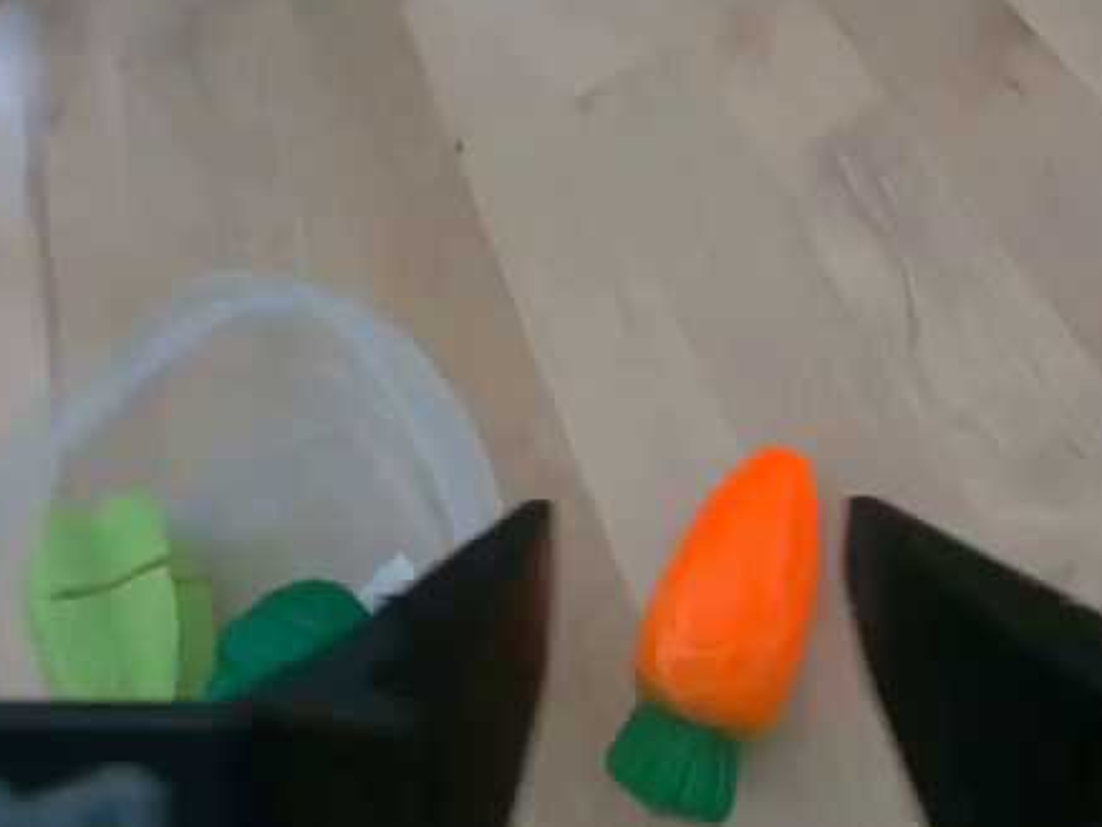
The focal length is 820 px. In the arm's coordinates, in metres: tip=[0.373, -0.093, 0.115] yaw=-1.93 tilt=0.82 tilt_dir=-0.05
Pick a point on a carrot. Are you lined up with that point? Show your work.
Carrot: at (730, 596)
Where the gripper would land if lowered straight down: (787, 621)
Offset right in the image ~ -0.012 m
Offset up in the image ~ 0.005 m
Image right, in the arm's axes = (cos(yaw), sin(yaw)) = (cos(-1.93), sin(-1.93)) = (-0.352, -0.936)
Image up, in the arm's axes = (-sin(yaw), cos(yaw)) = (0.936, -0.352)
Move = offset right * image right + offset up * image up = -0.012 * (-0.352, -0.936) + 0.005 * (0.936, -0.352) = (0.009, 0.009) m
New position = tip + move = (0.373, -0.093) + (0.009, 0.009) = (0.382, -0.084) m
Distance to move = sqrt(0.009**2 + 0.009**2) = 0.013 m
Lined up (within 0.02 m)? 0.013 < 0.02, so yes
